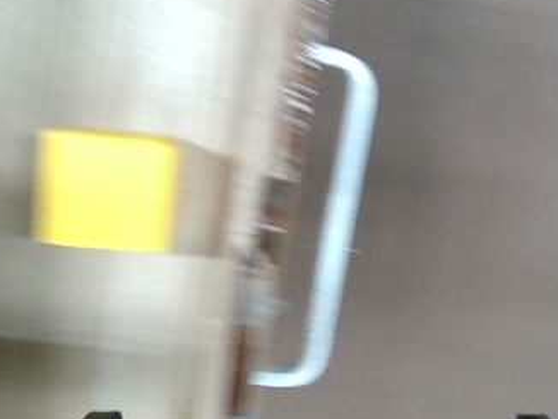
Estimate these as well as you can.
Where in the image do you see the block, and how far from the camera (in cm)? (106, 192), 29.6 cm
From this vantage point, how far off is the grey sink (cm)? There isn't a grey sink in this view.
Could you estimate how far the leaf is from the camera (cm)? There isn't a leaf in this view.
